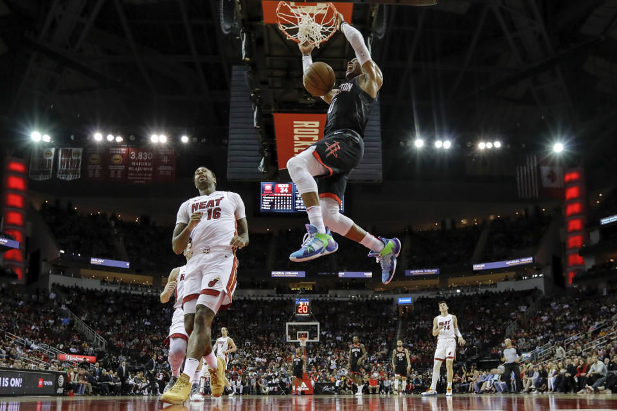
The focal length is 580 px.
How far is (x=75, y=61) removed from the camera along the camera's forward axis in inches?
1053

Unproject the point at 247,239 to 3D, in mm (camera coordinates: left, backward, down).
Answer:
(716, -6723, 401)

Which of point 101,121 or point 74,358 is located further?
point 101,121

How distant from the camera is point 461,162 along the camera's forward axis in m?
44.8

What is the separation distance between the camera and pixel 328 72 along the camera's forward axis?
5.99 metres

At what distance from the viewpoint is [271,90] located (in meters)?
14.8

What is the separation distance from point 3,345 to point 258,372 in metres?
11.6

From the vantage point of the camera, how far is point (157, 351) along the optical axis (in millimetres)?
33312

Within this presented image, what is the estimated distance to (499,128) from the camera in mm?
39281

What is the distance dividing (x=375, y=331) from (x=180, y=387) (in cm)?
3609

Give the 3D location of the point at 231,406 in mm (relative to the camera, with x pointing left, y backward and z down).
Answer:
(912, -6789, 2373)

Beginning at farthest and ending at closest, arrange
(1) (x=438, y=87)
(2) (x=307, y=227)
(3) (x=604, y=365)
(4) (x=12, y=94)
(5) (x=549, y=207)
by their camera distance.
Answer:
1. (5) (x=549, y=207)
2. (1) (x=438, y=87)
3. (4) (x=12, y=94)
4. (3) (x=604, y=365)
5. (2) (x=307, y=227)

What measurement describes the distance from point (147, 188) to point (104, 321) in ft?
42.4

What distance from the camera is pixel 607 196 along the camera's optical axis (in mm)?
39312

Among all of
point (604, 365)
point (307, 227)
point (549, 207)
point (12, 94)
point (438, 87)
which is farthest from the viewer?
point (549, 207)

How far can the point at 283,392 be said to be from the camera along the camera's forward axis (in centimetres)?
2720

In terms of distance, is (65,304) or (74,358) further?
(65,304)

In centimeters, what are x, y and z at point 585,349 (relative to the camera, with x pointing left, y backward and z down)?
(-1170, -2431, 608)

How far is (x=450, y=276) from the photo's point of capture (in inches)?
1839

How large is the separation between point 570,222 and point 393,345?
1505cm

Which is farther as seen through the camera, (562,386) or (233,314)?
(233,314)

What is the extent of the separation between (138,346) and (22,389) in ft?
59.6

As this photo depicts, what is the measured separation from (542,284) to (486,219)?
780 cm
